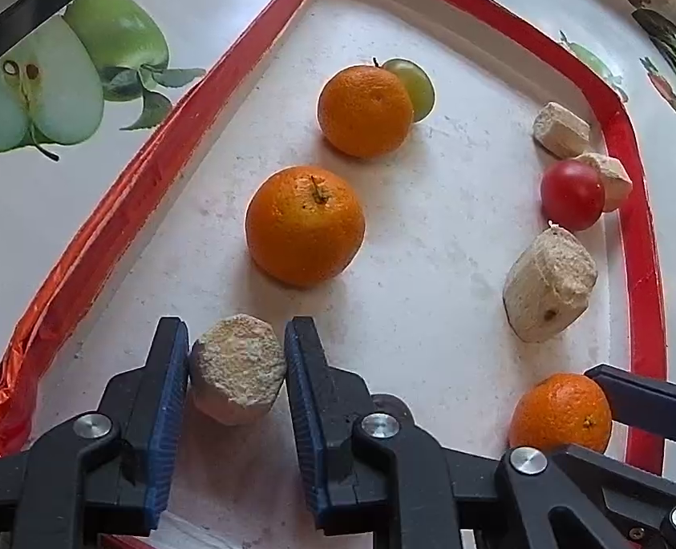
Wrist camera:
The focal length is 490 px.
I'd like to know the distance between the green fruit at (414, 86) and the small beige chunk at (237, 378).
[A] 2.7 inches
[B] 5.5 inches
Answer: [B] 5.5 inches
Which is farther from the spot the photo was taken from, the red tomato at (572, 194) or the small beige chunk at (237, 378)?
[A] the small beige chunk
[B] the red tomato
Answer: [B] the red tomato
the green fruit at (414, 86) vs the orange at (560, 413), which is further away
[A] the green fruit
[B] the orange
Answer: [A] the green fruit
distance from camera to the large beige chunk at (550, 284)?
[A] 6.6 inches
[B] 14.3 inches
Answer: [A] 6.6 inches
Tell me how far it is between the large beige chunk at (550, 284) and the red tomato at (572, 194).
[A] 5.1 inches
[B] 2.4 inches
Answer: [B] 2.4 inches
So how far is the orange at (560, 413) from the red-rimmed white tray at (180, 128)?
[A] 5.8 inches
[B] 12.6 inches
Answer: [A] 5.8 inches
